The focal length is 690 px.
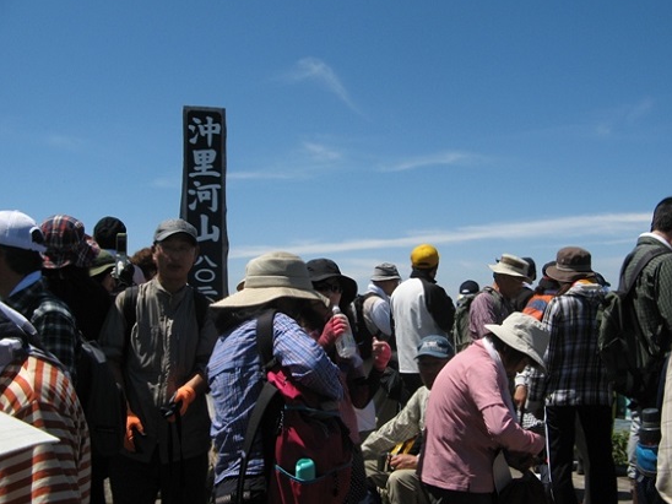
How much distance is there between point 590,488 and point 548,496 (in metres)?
1.68

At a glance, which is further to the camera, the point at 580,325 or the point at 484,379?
the point at 580,325

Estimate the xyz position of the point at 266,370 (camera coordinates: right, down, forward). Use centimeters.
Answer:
(-29, 49, 282)

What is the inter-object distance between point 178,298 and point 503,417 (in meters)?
1.87

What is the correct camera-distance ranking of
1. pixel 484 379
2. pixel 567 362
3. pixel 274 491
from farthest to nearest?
pixel 567 362
pixel 484 379
pixel 274 491

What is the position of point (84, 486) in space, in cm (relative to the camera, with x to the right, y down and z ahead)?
(-68, 63, 185)

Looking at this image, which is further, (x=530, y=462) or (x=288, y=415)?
(x=530, y=462)

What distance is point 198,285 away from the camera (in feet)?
20.6

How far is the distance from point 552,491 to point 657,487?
2911mm

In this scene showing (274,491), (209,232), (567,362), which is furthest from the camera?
(209,232)

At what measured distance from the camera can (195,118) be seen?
651 centimetres

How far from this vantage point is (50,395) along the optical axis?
1.69 meters

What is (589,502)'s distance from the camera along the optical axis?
4.89 meters

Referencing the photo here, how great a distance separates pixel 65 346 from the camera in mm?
2466

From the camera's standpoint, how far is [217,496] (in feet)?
9.17

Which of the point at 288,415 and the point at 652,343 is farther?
the point at 652,343

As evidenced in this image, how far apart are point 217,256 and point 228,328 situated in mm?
3340

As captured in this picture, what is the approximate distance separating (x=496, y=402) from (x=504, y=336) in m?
0.37

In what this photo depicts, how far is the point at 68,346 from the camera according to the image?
247 centimetres

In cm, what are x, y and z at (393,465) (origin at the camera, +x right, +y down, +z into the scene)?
(36, 136, 438)

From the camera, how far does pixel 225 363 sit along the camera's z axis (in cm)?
289

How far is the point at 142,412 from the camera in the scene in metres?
3.65

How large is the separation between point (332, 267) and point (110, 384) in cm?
183
